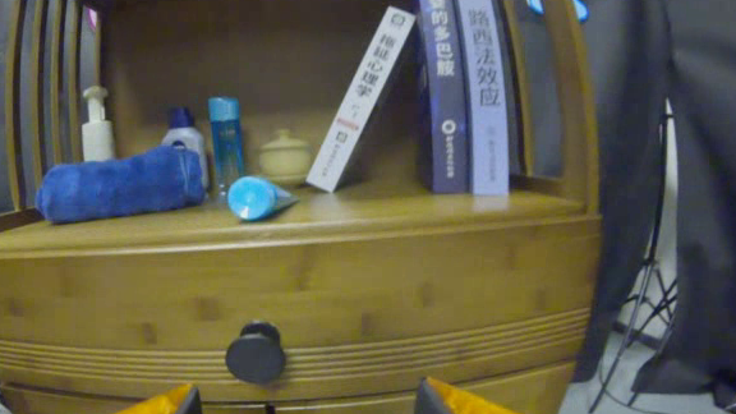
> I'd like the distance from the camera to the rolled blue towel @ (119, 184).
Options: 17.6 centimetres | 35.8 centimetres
35.8 centimetres
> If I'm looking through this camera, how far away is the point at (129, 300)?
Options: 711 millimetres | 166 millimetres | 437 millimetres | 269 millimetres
269 millimetres
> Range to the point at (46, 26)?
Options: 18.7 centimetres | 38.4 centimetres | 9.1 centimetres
38.4 centimetres
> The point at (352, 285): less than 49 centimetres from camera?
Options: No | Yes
Yes
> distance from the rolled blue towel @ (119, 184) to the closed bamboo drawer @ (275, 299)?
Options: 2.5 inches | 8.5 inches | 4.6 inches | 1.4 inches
8.5 inches
